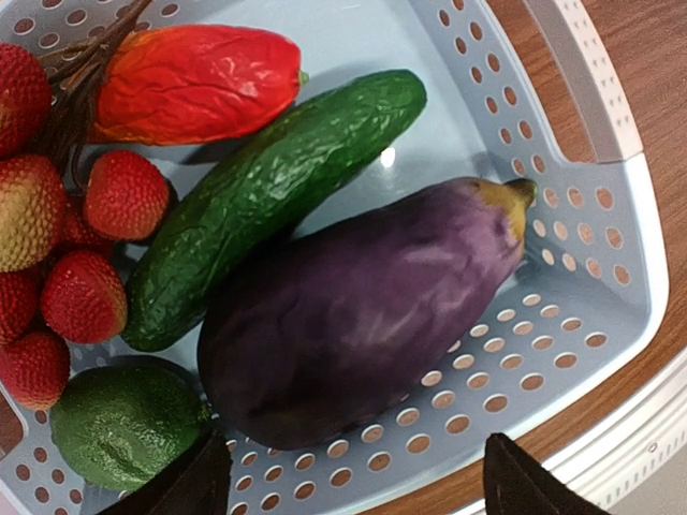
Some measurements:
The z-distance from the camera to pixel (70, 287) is 10.0 cm.
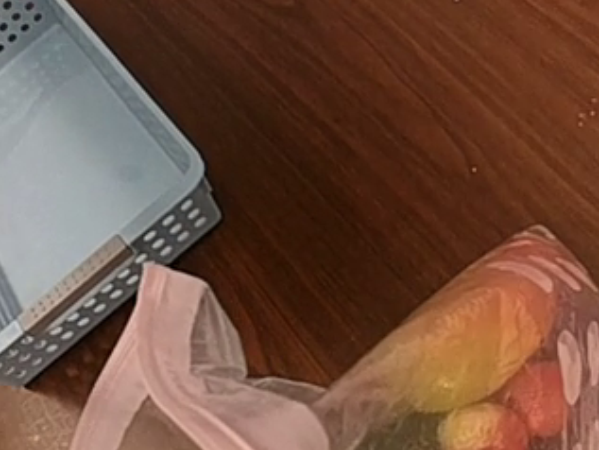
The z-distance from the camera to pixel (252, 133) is 46.2 cm.
